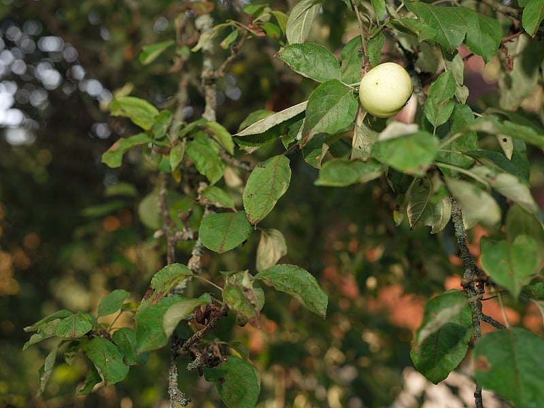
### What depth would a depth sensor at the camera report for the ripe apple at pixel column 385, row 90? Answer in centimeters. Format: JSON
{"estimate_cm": 69.9}

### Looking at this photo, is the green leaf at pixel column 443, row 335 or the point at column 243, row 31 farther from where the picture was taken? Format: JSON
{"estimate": "point at column 243, row 31"}

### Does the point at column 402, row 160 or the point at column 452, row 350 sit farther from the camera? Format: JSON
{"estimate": "point at column 452, row 350"}

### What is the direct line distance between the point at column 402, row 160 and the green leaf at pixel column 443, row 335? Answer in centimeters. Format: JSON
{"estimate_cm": 22.0}

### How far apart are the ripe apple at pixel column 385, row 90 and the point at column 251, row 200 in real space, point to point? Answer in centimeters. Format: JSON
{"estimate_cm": 17.7}

